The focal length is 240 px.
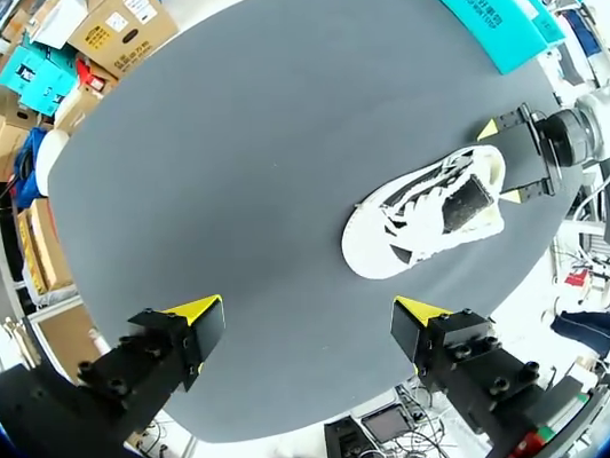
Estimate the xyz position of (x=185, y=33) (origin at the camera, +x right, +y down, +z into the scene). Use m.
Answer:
(-0.206, -0.327, 0.272)

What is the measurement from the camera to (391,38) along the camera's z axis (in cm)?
27.6

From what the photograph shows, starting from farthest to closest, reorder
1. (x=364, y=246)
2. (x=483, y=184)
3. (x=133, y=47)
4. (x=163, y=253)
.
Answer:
(x=133, y=47), (x=163, y=253), (x=364, y=246), (x=483, y=184)

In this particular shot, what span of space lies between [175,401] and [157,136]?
46.6 cm

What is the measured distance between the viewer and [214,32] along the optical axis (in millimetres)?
274

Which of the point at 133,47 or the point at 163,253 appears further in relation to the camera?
the point at 133,47

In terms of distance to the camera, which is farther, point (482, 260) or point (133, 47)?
point (133, 47)

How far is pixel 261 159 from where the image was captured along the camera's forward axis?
291mm

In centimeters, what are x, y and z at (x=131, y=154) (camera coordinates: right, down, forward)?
(-26.7, -11.0, 28.7)

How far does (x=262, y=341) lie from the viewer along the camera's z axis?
31.1 centimetres

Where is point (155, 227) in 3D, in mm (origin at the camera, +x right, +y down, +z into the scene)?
(-212, 0, 296)

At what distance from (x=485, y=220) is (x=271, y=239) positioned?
25.6 cm

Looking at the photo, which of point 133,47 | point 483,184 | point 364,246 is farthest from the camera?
point 133,47

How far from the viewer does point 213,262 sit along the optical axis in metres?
0.301

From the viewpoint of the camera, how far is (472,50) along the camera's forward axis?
10.86 inches

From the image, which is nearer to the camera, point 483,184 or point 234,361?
point 483,184

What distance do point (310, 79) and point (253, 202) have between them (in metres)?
0.183

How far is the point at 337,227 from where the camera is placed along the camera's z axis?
0.299m

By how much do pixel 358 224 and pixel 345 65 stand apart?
0.224 m

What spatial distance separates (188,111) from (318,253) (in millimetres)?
267

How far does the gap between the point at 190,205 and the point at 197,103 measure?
0.476 feet

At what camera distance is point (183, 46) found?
274 mm

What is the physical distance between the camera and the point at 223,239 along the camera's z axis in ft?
0.980
